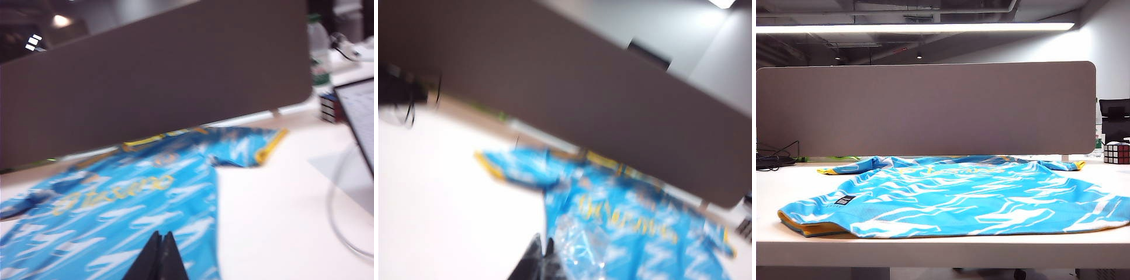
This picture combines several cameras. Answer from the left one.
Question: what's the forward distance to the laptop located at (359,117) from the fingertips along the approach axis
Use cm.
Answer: 27.6 cm forward.

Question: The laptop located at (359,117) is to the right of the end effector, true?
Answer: Yep

